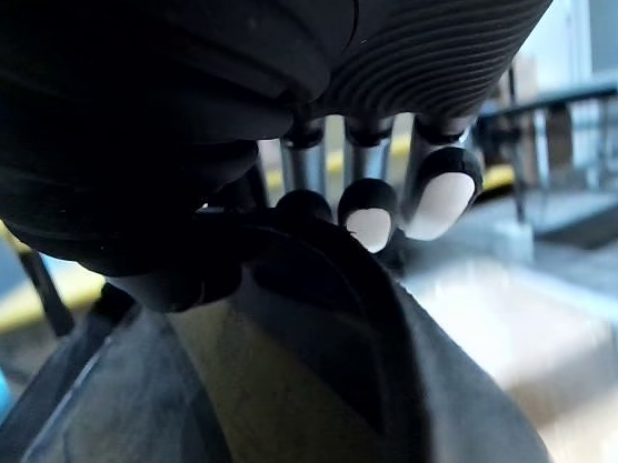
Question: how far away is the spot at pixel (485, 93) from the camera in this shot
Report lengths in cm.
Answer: Roughly 9.1 cm.

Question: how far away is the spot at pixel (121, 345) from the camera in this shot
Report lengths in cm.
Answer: Roughly 17.2 cm.

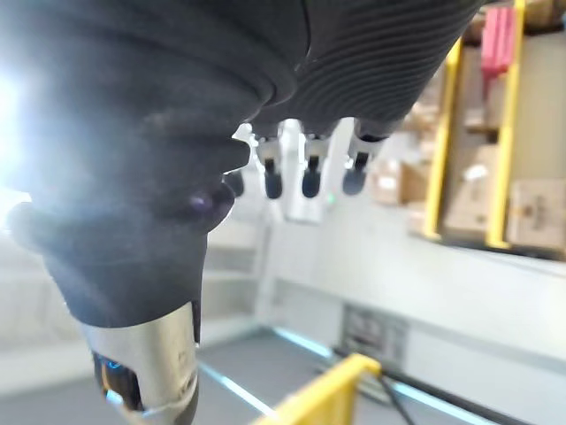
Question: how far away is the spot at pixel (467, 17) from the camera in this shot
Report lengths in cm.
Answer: Roughly 6.2 cm.

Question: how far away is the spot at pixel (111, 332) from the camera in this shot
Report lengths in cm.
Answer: Roughly 7.2 cm.

